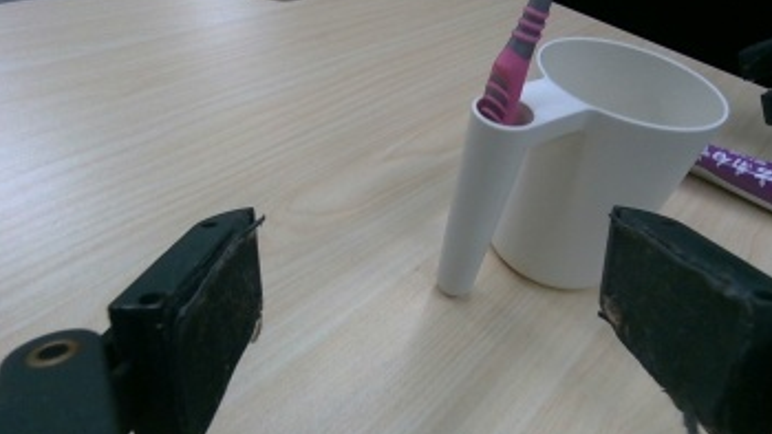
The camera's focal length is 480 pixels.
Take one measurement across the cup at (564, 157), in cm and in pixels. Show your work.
True size ~ 14.4 cm
Edges: (452, 294), (652, 51)
Size in pixels = sqrt((652 - 452)**2 + (294 - 51)**2) = 315 px
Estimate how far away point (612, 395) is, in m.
0.195
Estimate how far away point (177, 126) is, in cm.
29.3
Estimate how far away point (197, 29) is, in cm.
39.4
